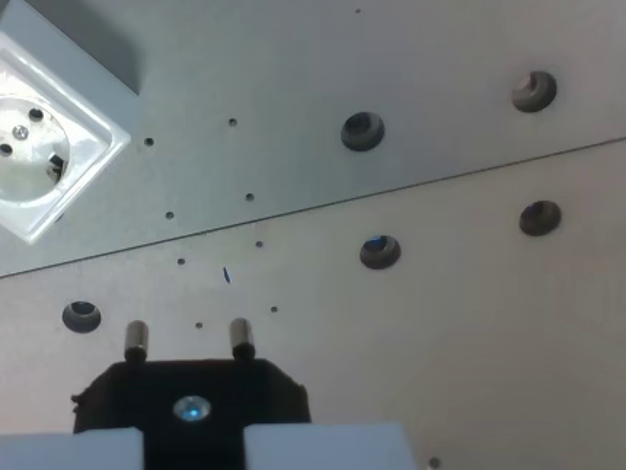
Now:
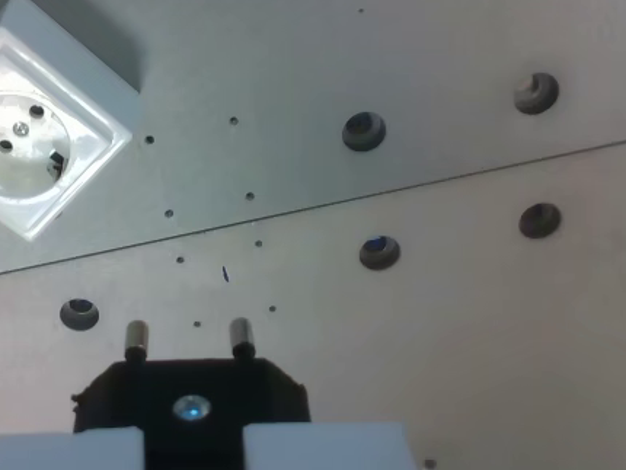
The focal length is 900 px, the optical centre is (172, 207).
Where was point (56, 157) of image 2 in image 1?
[55, 160]
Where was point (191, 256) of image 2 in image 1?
[192, 258]
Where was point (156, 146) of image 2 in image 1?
[156, 148]
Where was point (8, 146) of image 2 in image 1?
[7, 149]
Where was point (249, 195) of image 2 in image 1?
[249, 196]
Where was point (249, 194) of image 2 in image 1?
[249, 195]
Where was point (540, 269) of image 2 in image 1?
[541, 267]
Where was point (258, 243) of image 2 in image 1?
[259, 244]
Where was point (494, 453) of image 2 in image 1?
[497, 451]
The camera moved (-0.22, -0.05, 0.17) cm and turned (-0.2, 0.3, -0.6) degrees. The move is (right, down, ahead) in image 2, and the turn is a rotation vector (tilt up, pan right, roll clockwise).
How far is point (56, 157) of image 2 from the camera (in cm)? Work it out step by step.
In image 1: (55, 160)
Lens distortion: small
Without the rotation = (55, 160) rotated by (0.2, -0.3, 0.6) degrees = (51, 156)
Shift in x = 51 - 56 = -5 px, too small to triangulate
Depth ~ 33.8 cm
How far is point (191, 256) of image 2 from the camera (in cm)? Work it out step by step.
In image 1: (192, 258)
Lens distortion: small
Without the rotation = (192, 258) rotated by (0.2, -0.3, 0.6) degrees = (187, 255)
Shift in x = 187 - 191 = -4 px, too small to triangulate
Depth ~ 40.0 cm
